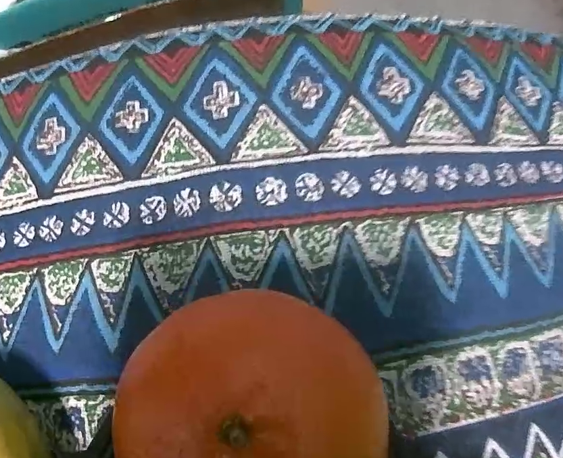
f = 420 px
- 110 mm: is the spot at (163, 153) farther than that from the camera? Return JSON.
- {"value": true}
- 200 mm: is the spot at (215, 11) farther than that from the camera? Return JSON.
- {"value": true}
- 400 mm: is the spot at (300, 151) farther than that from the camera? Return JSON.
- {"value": false}
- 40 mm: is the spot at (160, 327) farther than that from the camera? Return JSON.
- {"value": true}
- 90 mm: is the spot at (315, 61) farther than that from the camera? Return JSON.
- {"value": true}
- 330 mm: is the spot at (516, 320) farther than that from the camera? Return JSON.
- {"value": false}
